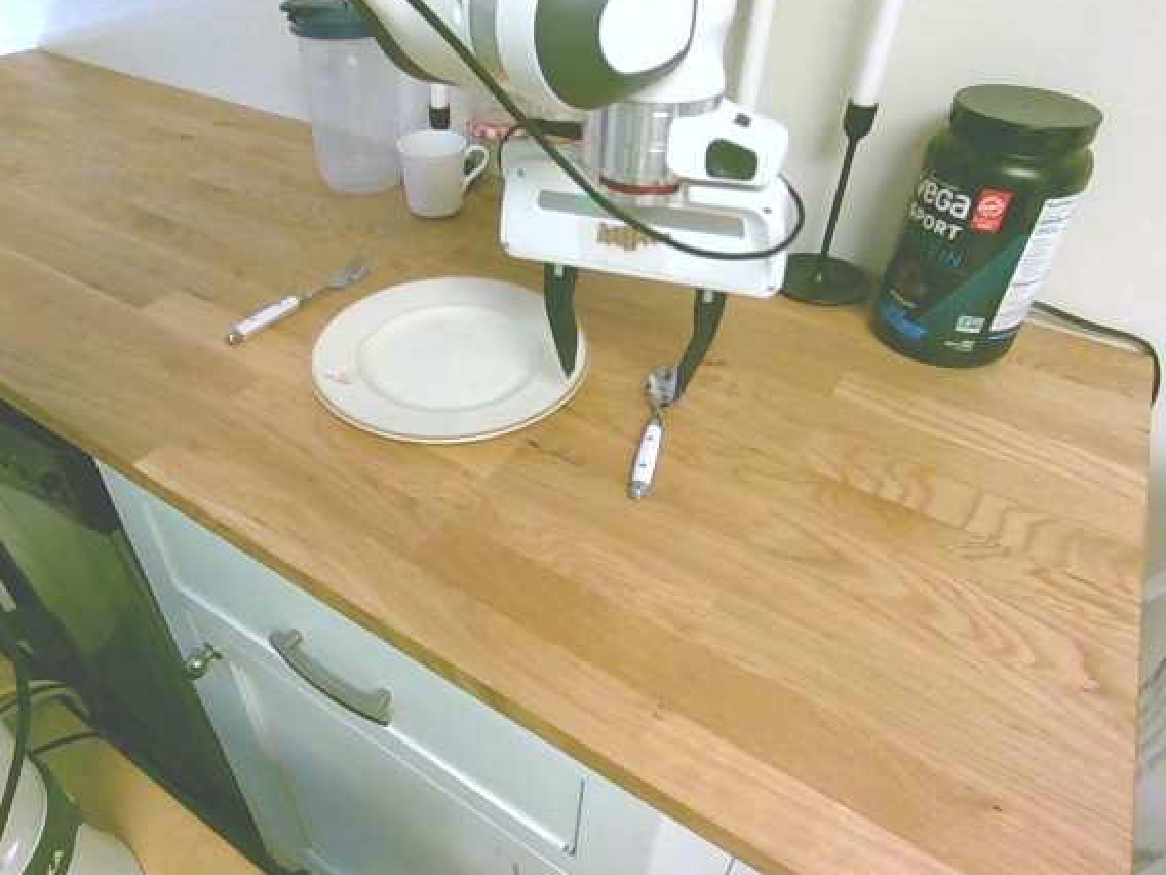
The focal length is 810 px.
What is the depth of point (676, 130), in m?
0.475
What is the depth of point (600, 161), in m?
0.504
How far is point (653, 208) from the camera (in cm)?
53.0
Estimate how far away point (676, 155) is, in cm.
48.2
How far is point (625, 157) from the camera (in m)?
0.490
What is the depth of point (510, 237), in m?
0.580
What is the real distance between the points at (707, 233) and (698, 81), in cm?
9.6
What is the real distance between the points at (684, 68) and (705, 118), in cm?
3.4
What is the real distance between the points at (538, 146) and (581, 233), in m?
0.065
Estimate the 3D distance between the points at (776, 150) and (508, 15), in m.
0.185
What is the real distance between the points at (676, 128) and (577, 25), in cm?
12.0
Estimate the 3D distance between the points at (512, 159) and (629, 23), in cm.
17.3
